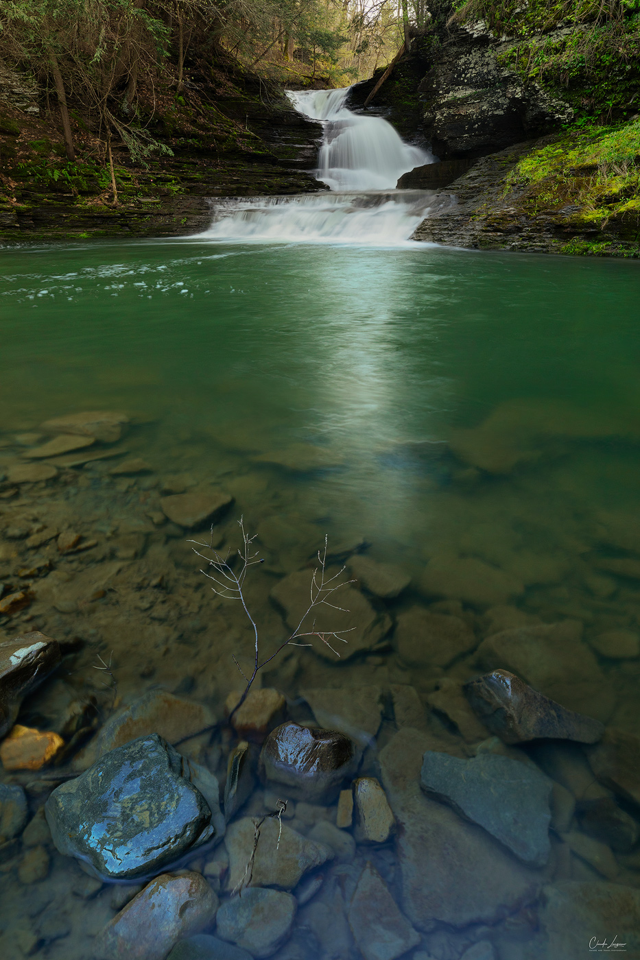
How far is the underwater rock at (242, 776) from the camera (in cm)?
148.9
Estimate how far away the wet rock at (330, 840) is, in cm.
136.7
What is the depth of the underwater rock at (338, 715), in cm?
173.0
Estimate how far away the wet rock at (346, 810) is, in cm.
142.8
